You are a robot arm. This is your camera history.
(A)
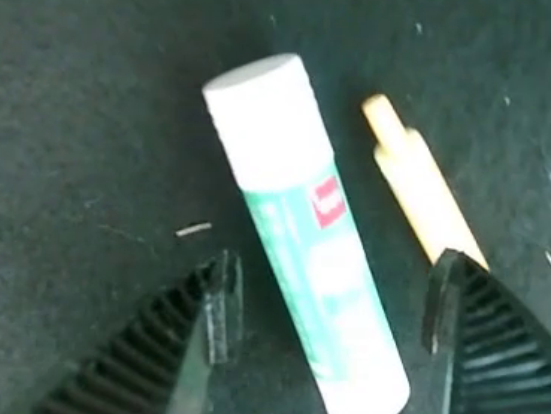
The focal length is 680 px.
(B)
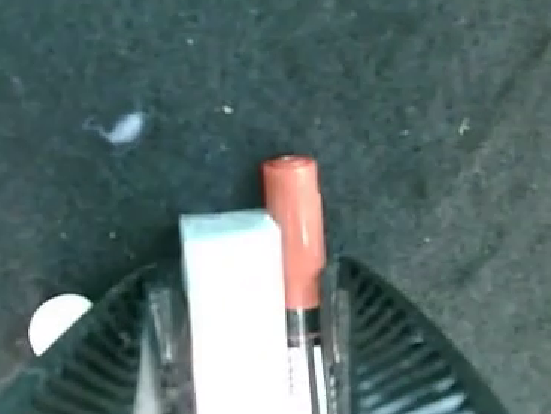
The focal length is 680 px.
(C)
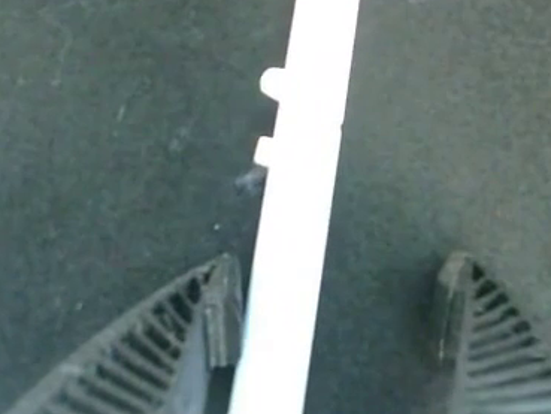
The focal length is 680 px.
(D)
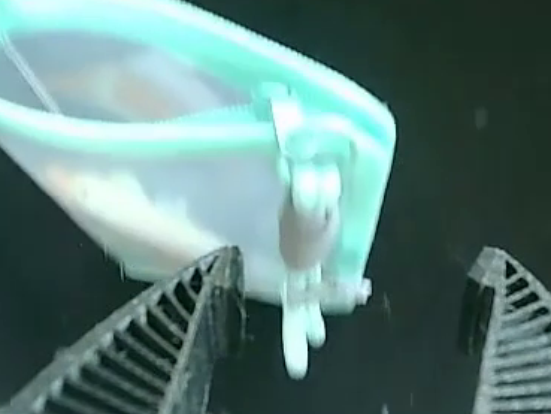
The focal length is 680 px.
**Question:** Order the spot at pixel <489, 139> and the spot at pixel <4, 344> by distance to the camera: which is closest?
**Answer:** The spot at pixel <4, 344>.

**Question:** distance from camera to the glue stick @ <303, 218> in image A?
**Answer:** 139 millimetres.

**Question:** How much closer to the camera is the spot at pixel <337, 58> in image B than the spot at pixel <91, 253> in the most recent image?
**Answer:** 242 millimetres.

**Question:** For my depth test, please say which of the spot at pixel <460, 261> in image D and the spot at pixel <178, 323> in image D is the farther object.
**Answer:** The spot at pixel <460, 261> in image D.

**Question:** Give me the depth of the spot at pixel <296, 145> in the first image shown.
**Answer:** 133 millimetres.

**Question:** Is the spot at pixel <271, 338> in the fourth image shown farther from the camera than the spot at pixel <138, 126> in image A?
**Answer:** Yes.

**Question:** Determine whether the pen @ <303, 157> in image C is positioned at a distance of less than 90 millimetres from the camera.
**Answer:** No.

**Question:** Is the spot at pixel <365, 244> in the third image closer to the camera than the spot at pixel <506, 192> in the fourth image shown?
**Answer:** Yes.

